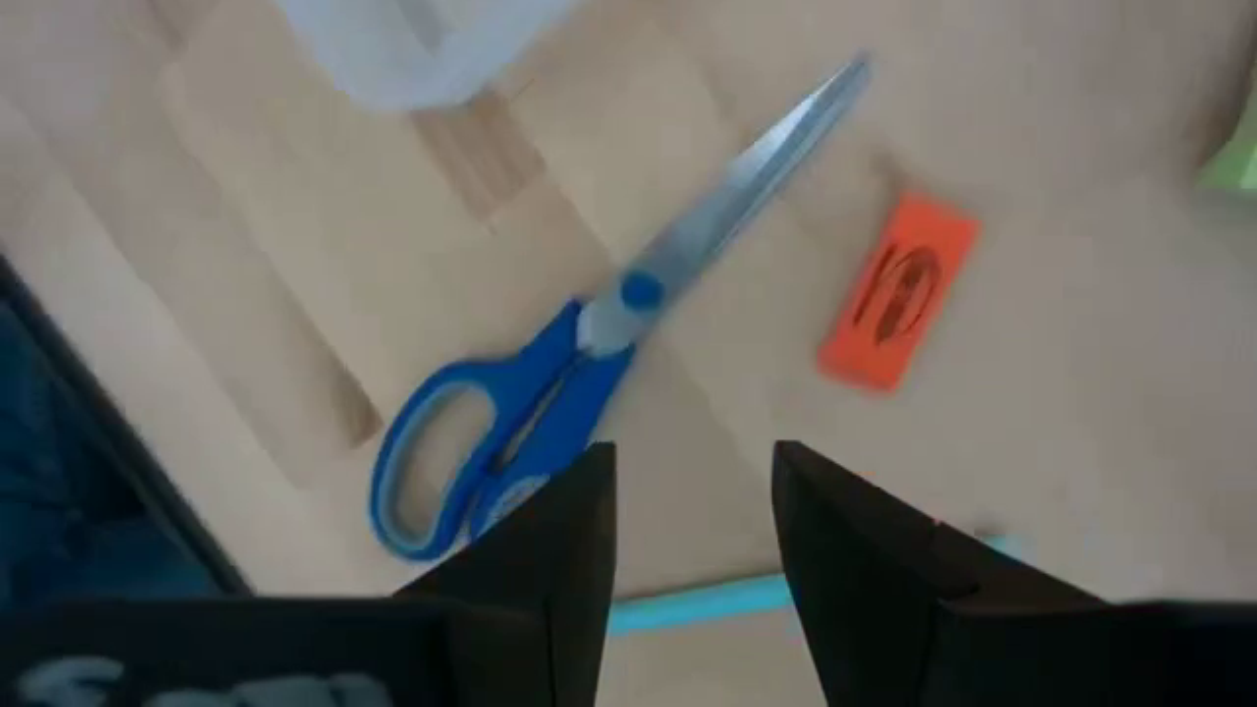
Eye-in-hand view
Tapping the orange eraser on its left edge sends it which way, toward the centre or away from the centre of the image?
away from the centre
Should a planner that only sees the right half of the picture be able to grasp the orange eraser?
yes
